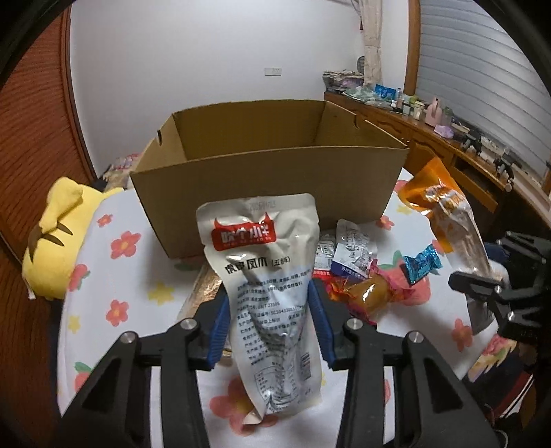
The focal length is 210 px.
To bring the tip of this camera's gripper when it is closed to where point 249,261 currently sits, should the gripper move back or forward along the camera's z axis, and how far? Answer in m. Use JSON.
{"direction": "back", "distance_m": 0.023}

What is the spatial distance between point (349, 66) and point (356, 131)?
2312 mm

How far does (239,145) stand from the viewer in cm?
39.0

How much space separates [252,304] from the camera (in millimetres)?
106

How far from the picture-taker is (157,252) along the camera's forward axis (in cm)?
24.6

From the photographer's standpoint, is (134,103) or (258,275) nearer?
(258,275)

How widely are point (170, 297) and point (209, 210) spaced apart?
15.2 centimetres

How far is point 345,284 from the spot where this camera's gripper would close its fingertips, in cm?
10.7

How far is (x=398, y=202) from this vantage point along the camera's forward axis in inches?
13.07

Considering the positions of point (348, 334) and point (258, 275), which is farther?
point (258, 275)

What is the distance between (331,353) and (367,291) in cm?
12.8

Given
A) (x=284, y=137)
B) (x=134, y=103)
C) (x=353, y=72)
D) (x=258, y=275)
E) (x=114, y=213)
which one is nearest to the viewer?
(x=258, y=275)

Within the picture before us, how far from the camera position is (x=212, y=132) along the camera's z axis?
35.7cm

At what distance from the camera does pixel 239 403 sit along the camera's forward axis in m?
0.132

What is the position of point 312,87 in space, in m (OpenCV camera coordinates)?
(0.408, -1.493, 1.855)

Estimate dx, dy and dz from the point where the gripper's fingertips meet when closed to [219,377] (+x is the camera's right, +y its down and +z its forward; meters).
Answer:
(-0.048, 0.096, 0.018)

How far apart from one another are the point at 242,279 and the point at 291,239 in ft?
0.113

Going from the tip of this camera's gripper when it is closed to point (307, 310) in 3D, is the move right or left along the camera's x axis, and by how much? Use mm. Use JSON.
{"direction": "right", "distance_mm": 19}

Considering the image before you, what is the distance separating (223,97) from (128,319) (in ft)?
6.702

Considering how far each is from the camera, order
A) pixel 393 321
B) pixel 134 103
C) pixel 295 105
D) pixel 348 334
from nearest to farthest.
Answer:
1. pixel 348 334
2. pixel 393 321
3. pixel 295 105
4. pixel 134 103

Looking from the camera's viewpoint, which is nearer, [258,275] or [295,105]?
[258,275]

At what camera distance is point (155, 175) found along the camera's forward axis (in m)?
0.158

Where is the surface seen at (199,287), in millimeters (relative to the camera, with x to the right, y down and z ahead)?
(-74, 58, 194)

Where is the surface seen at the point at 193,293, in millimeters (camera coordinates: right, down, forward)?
(-80, 64, 192)

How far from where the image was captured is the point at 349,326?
73 mm

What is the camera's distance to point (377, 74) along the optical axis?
1.463 meters

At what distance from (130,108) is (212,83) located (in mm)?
817
